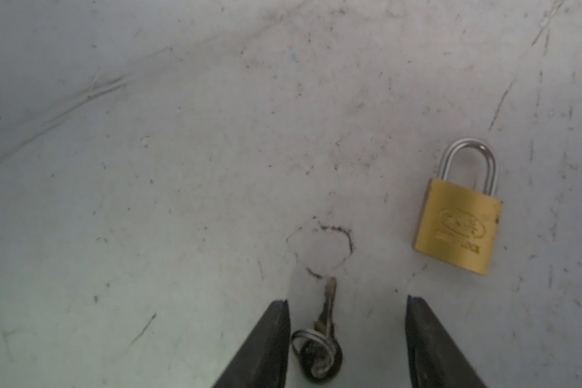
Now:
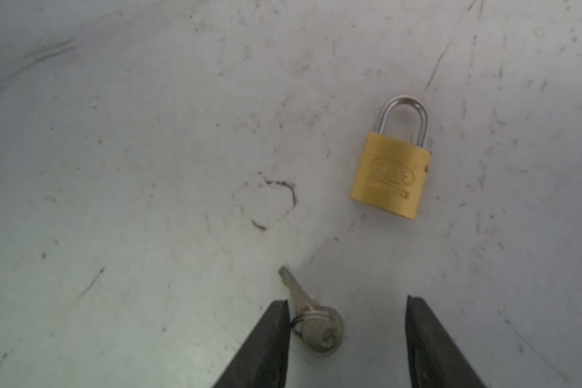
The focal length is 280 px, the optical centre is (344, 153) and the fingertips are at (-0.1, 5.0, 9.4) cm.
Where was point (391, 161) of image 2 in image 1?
[459, 212]
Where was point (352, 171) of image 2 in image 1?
[413, 218]
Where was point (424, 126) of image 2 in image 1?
[492, 173]
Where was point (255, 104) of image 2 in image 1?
[308, 144]
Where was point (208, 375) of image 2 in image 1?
out of view
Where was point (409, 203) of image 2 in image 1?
[480, 258]
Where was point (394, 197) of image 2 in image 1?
[463, 251]
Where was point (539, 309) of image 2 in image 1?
out of view
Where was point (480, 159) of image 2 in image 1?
[551, 206]
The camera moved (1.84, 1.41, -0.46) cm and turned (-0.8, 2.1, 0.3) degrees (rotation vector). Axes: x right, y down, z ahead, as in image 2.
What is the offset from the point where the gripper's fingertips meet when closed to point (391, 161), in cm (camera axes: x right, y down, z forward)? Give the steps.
Match in image 1: (459, 212)
Lens distortion: small
Without the rotation = (459, 212) rotated by (0.8, -2.1, -0.3) degrees = (447, 207)
Shift in x = 447 - 391 = 56 px
Pixels from centre = 447 - 344 = 103 px
Depth = (focal length * move right - pixels from centre * move ahead) / shift = (280 * 1.84 - 103 * (-0.46)) / 56 = (515.2 - (-47.38)) / 56 = 562.58 / 56 = 10.0 cm
Right of the camera = (x - centre x) * depth / focal length = (391 - 344) * 10.0 / 280 = 1.7 cm
Down from the camera = (y - centre y) * depth / focal length = (161 - 153) * 10.0 / 280 = 0.3 cm
Offset = (right, down, depth) - fingertips = (1.7, 0.3, 10.0) - (-0.1, 5.0, 9.4) = (1.8, -4.7, 0.6) cm
Between the fingers? no
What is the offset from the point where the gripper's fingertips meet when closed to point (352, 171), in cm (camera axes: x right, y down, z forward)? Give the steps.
Match in image 1: (413, 218)
Lens distortion: small
Without the rotation = (413, 218) rotated by (0.8, -2.1, -0.3) degrees = (402, 213)
Shift in x = 402 - 352 = 50 px
Pixels from centre = 402 - 344 = 58 px
Depth = (focal length * move right - pixels from centre * move ahead) / shift = (280 * 1.84 - 58 * (-0.46)) / 50 = (515.2 - (-26.68)) / 50 = 541.88 / 50 = 10.8 cm
Right of the camera = (x - centre x) * depth / focal length = (352 - 344) * 10.8 / 280 = 0.3 cm
Down from the camera = (y - centre y) * depth / focal length = (171 - 153) * 10.8 / 280 = 0.7 cm
Offset = (right, down, depth) - fingertips = (0.3, 0.7, 10.8) - (-0.1, 5.0, 9.4) = (0.4, -4.3, 1.4) cm
Between the fingers? no
